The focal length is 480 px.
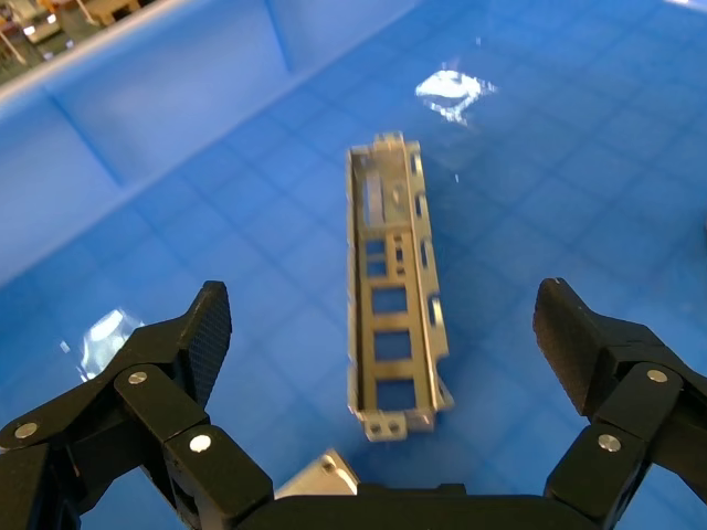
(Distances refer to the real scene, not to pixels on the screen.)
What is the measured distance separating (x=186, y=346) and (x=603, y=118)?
0.769ft

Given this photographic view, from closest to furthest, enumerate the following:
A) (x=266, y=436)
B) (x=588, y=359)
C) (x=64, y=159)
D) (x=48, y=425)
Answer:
(x=48, y=425), (x=588, y=359), (x=266, y=436), (x=64, y=159)

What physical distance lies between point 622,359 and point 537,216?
0.121m

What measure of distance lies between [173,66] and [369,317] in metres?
0.169

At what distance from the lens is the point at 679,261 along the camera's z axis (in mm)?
197

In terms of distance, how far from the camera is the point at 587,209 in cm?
21.8

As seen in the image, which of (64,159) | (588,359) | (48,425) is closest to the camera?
(48,425)

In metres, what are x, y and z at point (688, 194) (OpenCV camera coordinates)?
(0.150, -0.031, 0.214)

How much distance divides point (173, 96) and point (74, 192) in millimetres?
73

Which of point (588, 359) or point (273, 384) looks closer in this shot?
point (588, 359)

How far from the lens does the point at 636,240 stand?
8.09 inches

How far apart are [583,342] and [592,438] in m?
0.046

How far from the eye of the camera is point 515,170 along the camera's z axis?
9.34 inches

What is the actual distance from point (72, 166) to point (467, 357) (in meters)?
0.214

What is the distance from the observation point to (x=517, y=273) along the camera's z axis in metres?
0.206

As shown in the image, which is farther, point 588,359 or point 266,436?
point 266,436

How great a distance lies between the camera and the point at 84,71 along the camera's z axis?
226 mm

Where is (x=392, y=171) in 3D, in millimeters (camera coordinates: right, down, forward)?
(19, -45, 231)

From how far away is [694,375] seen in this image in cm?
10.5

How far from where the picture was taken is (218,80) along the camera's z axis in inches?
10.64

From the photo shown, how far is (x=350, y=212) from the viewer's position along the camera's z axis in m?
0.210

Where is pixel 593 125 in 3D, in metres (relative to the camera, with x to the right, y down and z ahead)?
(0.123, -0.072, 0.246)

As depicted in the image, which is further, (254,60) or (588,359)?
(254,60)
